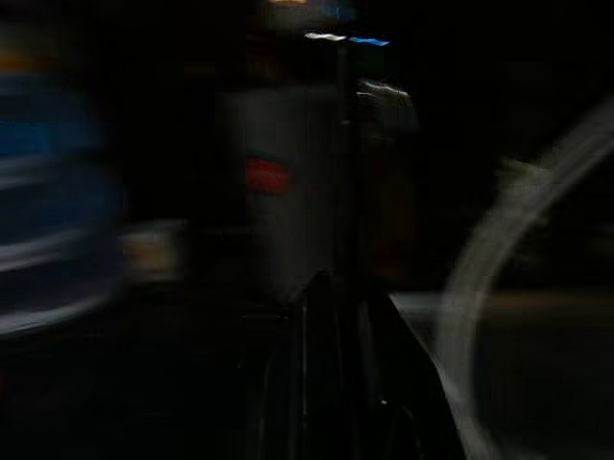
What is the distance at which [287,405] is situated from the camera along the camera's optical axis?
2.61 inches

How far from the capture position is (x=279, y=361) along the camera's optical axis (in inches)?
2.90

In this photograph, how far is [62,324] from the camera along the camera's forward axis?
0.502 metres

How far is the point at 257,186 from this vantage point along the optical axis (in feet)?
1.348

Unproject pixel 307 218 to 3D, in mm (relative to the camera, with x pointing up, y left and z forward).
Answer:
(6, 1, 412)

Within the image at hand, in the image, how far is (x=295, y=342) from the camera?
77 millimetres

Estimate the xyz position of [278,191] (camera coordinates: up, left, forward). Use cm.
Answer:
(3.5, 3.0, 40.2)

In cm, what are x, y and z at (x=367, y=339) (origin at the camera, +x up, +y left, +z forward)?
(-2.2, -1.2, 7.5)

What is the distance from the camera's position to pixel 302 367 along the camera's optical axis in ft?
0.235

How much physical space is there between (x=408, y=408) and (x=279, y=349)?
0.026 metres

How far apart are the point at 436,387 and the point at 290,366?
2.7 cm

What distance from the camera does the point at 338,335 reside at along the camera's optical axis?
77 mm

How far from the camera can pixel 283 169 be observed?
0.392 meters

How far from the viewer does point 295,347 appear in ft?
0.248

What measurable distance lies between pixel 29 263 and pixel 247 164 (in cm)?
31.2

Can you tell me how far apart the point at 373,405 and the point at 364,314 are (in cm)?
1.9

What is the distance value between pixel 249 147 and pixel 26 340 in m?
0.371
